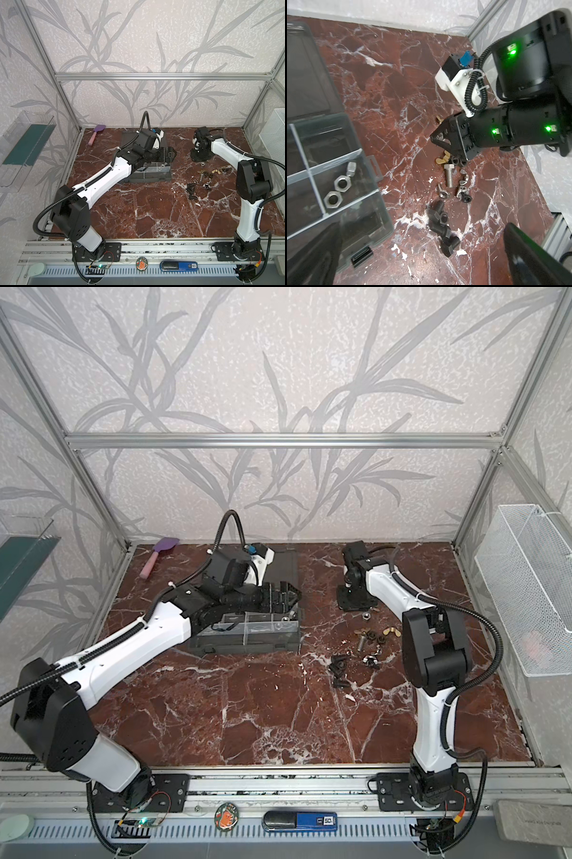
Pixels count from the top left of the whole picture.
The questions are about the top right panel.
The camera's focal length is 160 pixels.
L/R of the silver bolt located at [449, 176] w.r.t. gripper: Right
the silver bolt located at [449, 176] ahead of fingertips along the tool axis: 23.8 centimeters
